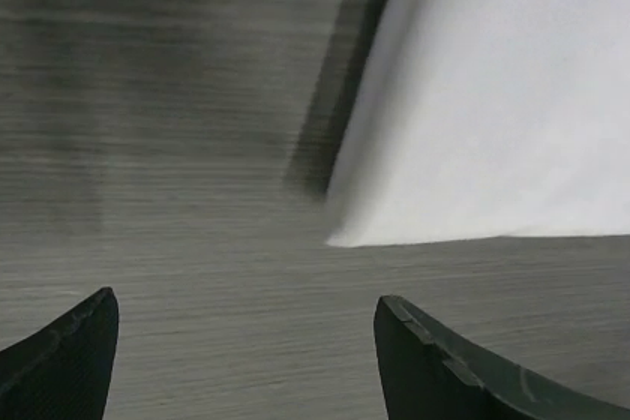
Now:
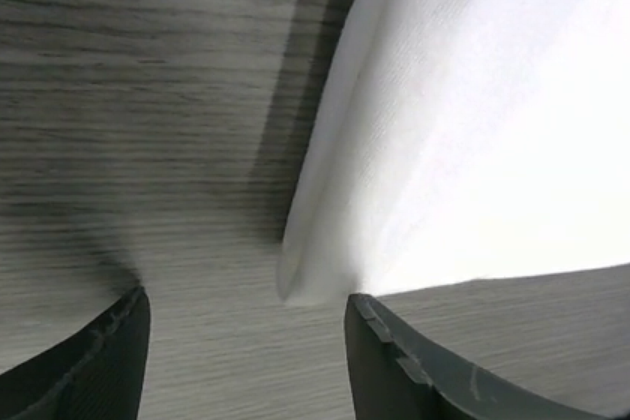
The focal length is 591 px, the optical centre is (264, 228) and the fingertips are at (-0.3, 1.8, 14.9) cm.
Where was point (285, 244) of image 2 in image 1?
[329, 193]
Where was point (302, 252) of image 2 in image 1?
[343, 202]
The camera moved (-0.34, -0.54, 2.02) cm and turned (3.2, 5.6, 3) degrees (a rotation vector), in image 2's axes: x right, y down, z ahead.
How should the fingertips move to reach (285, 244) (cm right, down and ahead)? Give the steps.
Same point in image 1: (329, 193)
Lens distortion: small
Without the rotation = (329, 193) rotated by (-3.2, -5.6, -3) degrees = (270, 224)
Shift in y = 224 - 244 = -20 px
Pixels from centre = 224 - 228 = -4 px
Depth = (focal length × move down - pixels from centre × move ahead) / shift = (591 × (-0.54) - (-4) × 2.02) / (-20) = (-319.14 - (-8.08)) / (-20) = -311.06 / (-20) = 15.6 cm
Right of the camera = (x - centre x) × depth / focal length = (285 - 264) × 15.6 / 591 = 0.6 cm
Down from the camera = (y - centre y) × depth / focal length = (244 - 228) × 15.6 / 591 = 0.4 cm
From the fingertips = (right, down, depth) - fingertips = (0.6, 0.4, 15.6) - (-0.3, 1.8, 14.9) = (0.9, -1.4, 0.7) cm
Is that point where the fingertips would close? maybe
